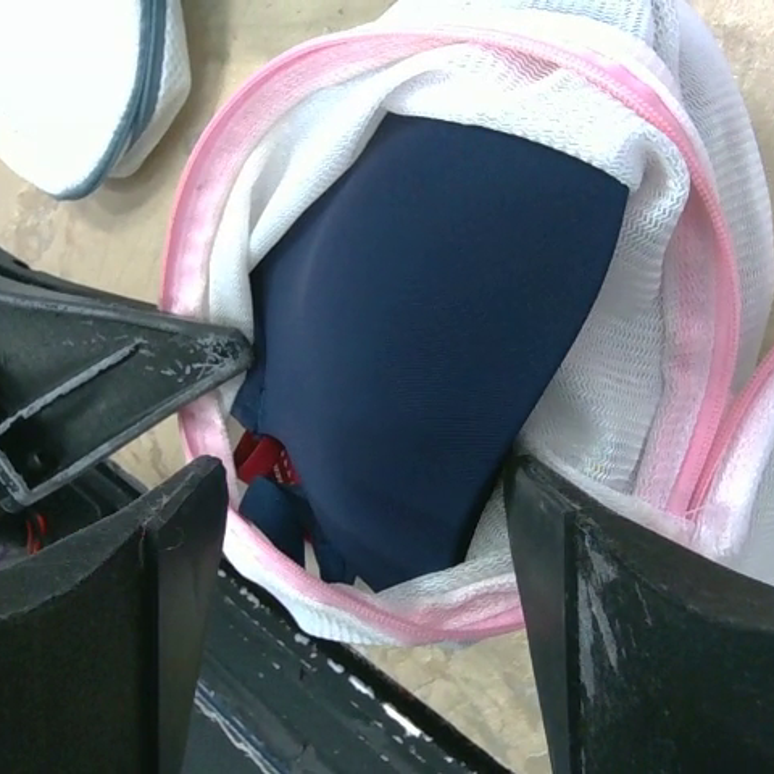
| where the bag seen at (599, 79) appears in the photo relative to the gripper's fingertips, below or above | above |
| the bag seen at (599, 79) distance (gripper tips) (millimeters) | 87 |
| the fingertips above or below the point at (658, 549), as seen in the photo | above |
